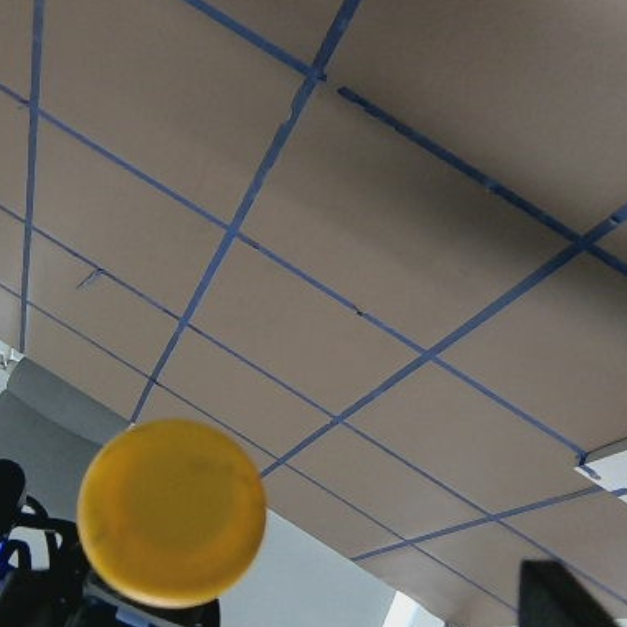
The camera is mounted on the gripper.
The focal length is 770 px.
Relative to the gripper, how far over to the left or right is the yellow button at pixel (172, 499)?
left: 0.9 in
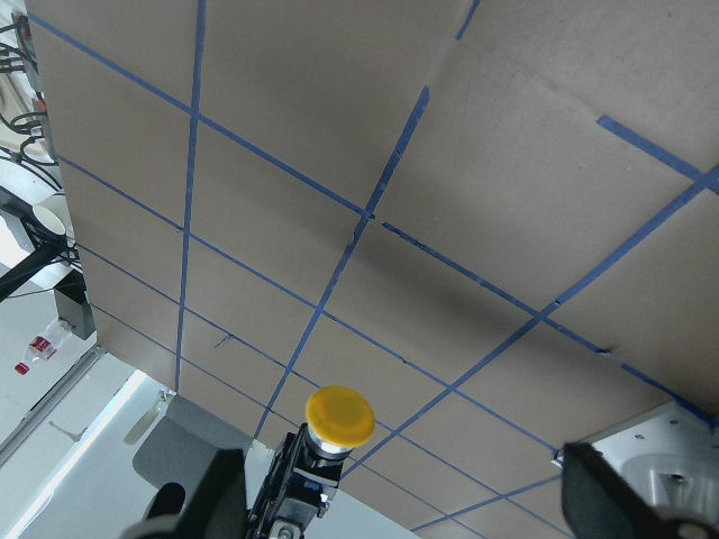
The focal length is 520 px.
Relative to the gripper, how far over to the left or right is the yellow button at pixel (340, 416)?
left: 1.1 in
